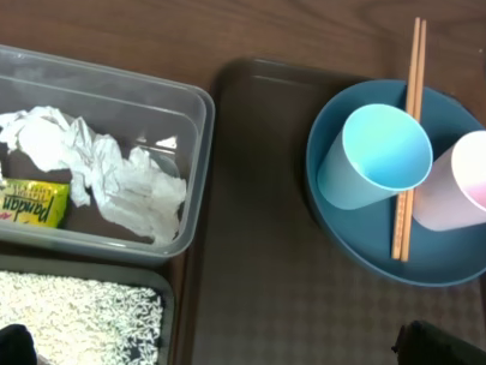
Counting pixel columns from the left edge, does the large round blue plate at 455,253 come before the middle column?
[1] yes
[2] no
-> [2] no
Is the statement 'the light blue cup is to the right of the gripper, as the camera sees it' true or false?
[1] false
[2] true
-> [2] true
